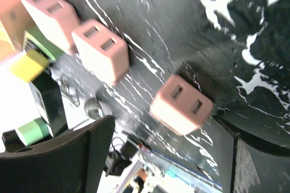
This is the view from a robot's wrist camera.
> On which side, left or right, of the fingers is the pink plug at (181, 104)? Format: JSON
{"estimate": "right"}
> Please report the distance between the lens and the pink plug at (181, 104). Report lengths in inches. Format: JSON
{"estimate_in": 4.9}
